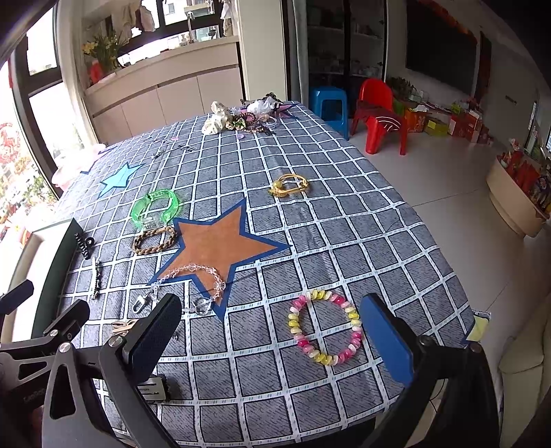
What is the range offset of the blue stool located at column 329, row 103 behind the spot at pixel column 431, row 243?
114.7 centimeters.

What is the range offset of the spot at pixel column 359, row 193 behind the spot at pixel column 167, row 250?
4.6 centimeters.

What is the range offset of the red chair located at column 378, row 114 behind the spot at pixel column 291, row 362?
105.9 centimeters.

What is the range offset of the spot at pixel column 346, row 96 behind the spot at pixel column 108, row 323?
121.3 centimeters.

camera to the spot at pixel column 298, row 249 distance pls
22.7 centimeters.

how far the blue stool located at column 329, row 103 from the spot at pixel column 167, row 250
162.8 centimeters.

